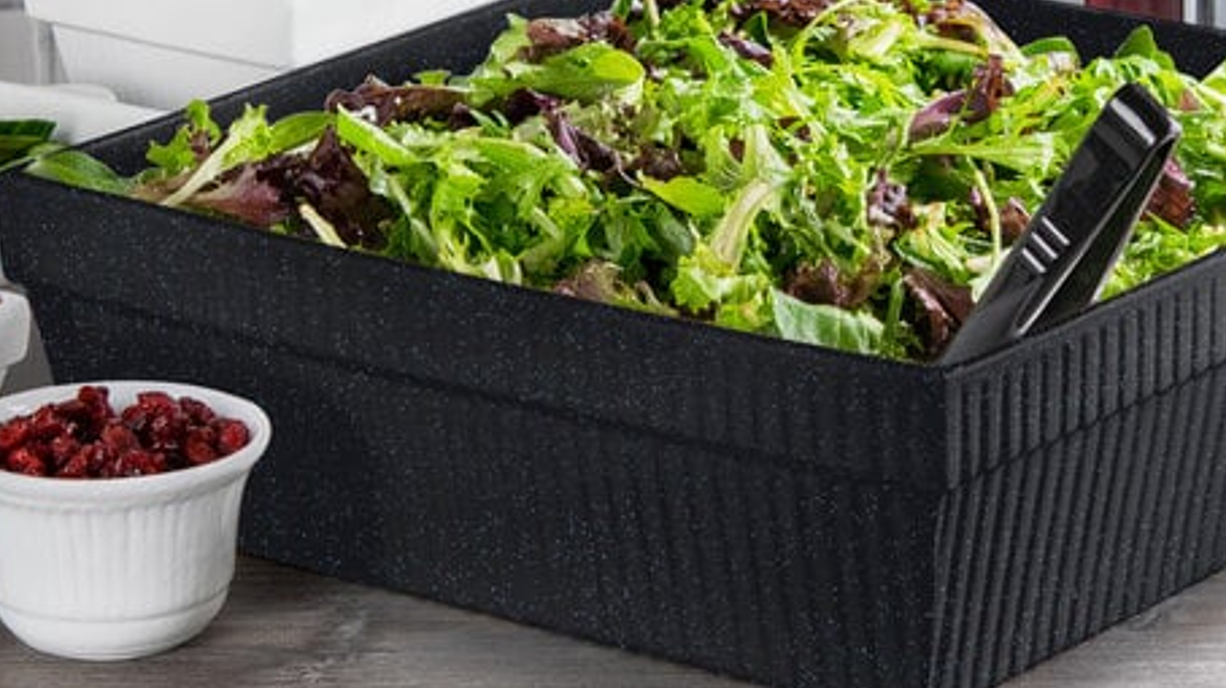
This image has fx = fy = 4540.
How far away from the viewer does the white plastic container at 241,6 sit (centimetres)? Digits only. 190.0
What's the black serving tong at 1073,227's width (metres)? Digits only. 0.029
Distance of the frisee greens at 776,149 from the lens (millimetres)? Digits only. 1531
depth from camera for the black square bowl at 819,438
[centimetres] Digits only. 138.9
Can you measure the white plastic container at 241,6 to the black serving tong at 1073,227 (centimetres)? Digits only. 58.5
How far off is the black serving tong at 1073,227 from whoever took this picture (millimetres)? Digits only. 1414
